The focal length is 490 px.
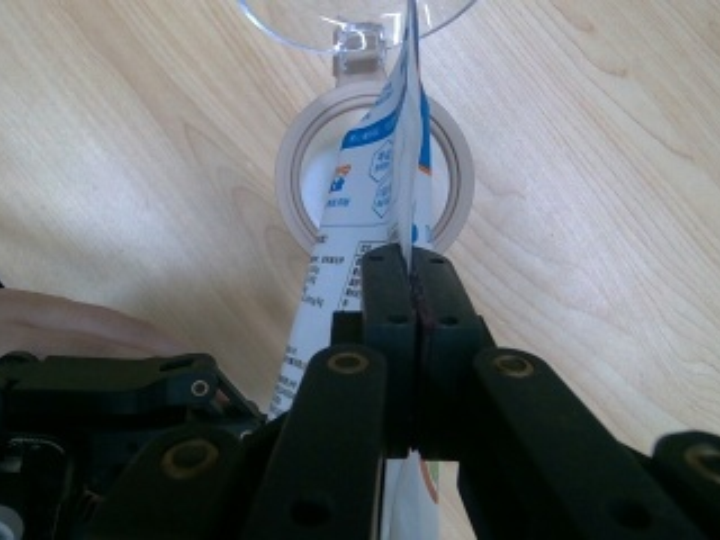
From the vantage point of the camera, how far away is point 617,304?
29.1 centimetres

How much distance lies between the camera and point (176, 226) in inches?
11.07

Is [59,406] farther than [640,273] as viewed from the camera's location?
No

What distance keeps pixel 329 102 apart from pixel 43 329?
13.3cm

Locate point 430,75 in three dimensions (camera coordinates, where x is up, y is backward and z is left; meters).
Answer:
(0.113, -0.284, -0.041)

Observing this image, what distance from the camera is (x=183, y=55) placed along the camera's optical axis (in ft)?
0.916

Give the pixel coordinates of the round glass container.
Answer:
(318, 167)

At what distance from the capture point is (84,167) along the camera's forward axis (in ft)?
0.915

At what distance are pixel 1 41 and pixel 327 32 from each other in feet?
0.607

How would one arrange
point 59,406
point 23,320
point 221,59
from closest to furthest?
point 59,406 < point 23,320 < point 221,59

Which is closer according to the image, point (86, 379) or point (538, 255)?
point (86, 379)

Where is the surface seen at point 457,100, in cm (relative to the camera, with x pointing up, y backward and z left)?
(9.9, -28.5, -5.7)

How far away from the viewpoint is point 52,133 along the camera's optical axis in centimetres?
27.8

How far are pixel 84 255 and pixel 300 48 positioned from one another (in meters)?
0.172

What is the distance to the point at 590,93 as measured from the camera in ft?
0.944

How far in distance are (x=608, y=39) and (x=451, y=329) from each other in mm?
286

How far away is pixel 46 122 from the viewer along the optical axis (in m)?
0.278

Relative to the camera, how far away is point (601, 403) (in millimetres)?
293
